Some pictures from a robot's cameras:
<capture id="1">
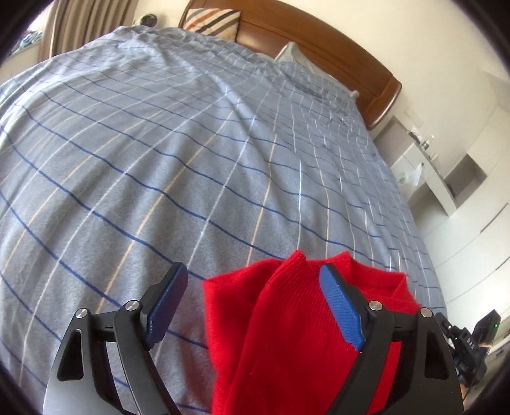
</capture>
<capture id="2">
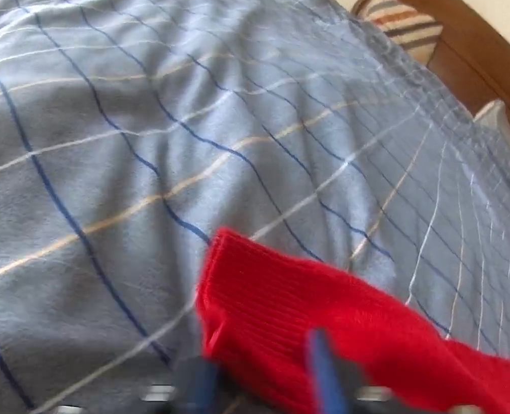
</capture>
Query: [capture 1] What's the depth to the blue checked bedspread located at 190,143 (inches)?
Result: 9.3 inches.
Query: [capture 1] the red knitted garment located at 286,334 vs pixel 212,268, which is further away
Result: Pixel 212,268.
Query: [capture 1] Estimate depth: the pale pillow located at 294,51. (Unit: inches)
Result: 37.3 inches from the camera.
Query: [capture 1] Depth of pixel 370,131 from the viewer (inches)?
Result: It's about 58.5 inches away.
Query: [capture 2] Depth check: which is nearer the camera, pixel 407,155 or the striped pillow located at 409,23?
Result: Pixel 407,155, it seems.
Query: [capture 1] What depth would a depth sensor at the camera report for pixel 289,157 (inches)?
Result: 12.6 inches, roughly.
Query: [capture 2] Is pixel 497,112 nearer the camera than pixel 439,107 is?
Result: No.
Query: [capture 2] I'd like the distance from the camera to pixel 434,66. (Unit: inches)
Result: Looks like 53.1 inches.
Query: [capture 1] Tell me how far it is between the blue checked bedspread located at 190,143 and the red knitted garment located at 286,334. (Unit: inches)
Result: Best guess: 9.4 inches.
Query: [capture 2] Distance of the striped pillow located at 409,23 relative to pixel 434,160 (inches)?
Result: The distance is about 50.3 inches.
